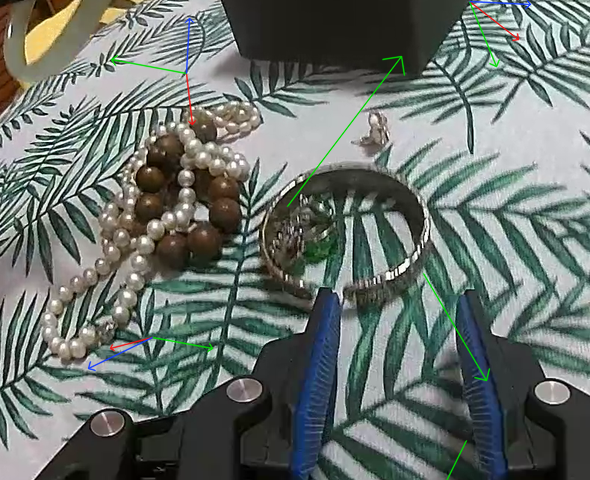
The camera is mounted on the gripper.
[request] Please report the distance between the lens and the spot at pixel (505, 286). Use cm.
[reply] 13.9 cm.
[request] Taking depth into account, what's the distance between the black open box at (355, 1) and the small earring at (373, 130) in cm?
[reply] 7.2 cm.
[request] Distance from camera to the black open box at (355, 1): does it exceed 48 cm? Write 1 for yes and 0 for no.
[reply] 0
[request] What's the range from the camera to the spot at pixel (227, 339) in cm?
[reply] 15.9 cm.
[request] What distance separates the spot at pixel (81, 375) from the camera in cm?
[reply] 16.6 cm.
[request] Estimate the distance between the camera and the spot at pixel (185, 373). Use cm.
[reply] 15.5 cm.
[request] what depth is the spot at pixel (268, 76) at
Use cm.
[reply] 26.5 cm.
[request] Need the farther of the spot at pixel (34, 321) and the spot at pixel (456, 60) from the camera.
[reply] The spot at pixel (456, 60).
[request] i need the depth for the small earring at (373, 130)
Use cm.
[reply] 19.6 cm.
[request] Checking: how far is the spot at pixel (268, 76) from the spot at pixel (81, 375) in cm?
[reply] 19.4 cm.
